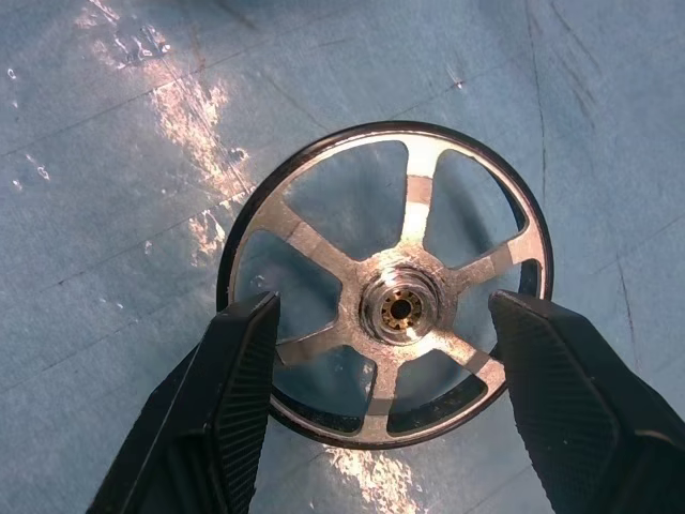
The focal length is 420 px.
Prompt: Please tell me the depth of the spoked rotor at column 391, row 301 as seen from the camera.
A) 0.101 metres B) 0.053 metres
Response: A

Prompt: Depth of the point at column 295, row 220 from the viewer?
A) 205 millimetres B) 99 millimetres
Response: B

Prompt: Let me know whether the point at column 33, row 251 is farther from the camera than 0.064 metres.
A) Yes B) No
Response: A

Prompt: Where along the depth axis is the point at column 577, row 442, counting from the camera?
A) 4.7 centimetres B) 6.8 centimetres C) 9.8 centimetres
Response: B

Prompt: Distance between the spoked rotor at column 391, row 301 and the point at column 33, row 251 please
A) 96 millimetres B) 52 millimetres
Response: A

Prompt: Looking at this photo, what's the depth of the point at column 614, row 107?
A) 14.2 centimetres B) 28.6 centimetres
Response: A

